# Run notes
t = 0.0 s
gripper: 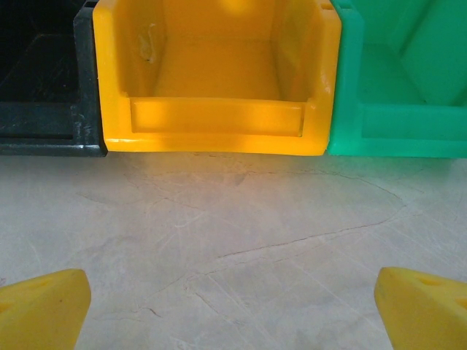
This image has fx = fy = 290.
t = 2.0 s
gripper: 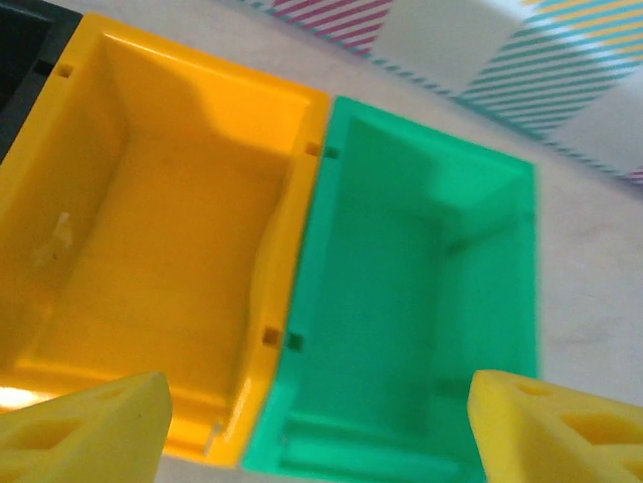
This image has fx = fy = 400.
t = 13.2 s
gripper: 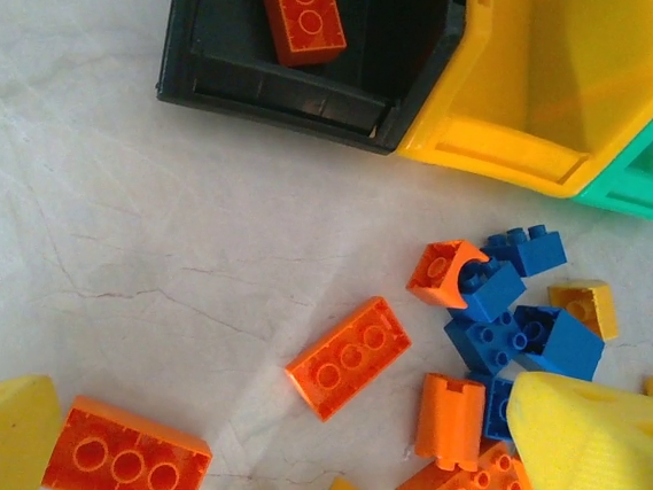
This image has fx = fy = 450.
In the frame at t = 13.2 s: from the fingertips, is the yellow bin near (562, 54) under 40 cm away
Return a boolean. true
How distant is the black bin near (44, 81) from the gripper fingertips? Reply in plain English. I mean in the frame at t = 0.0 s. That's about 23.3 cm.
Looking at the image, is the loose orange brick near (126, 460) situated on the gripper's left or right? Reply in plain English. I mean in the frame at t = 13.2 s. My answer: left.
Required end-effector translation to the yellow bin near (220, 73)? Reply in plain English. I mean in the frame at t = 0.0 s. 0.8 cm left, 4.4 cm up and 18.7 cm forward from the fingertips.
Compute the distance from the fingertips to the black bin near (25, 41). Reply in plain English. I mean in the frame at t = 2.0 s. I'd put it at 21.8 cm.
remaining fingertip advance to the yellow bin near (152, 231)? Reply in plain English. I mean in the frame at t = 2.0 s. 14.4 cm forward.
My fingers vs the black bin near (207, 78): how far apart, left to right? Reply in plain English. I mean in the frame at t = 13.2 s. 3.2 cm left, approximately.
